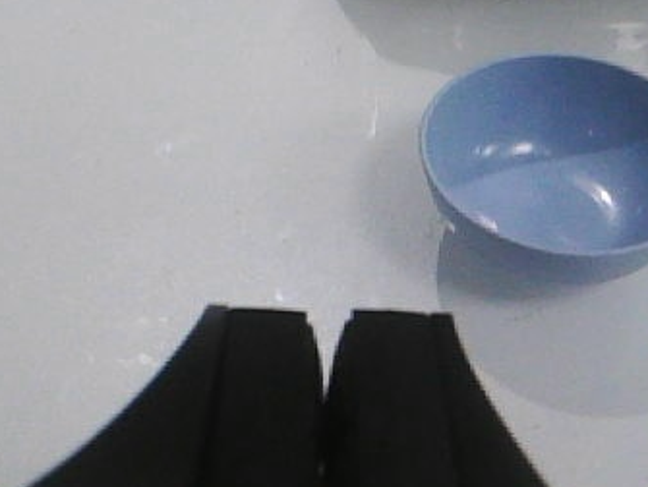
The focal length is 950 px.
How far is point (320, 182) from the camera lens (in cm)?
51.0

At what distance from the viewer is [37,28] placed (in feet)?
1.988

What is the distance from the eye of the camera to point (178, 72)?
573 mm

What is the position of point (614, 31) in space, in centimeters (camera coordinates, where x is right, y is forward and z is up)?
(18.1, 58.3, 13.2)

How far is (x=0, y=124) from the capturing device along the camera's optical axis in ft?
1.802

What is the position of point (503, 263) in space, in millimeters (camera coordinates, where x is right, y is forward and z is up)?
(81, 429, -9)

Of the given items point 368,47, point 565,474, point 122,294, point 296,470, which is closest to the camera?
point 296,470

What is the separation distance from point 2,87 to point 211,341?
0.507m

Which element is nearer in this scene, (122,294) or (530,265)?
(530,265)

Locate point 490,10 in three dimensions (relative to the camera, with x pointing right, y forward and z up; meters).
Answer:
(0.107, 0.600, 0.150)

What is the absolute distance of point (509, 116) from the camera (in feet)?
1.624

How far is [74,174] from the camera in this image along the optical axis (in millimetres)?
522

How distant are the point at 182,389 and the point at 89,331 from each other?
372 millimetres

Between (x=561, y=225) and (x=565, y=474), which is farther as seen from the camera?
(x=561, y=225)

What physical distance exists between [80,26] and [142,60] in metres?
0.057

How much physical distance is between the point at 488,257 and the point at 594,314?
0.061 m

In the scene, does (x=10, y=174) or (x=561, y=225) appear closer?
(x=561, y=225)

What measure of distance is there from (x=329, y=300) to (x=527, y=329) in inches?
3.69

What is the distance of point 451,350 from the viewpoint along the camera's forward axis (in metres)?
0.108

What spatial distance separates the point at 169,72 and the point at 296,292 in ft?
0.611

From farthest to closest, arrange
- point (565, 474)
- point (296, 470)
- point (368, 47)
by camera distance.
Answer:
point (368, 47), point (565, 474), point (296, 470)

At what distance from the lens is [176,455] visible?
0.277 feet

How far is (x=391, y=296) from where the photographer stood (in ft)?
1.513
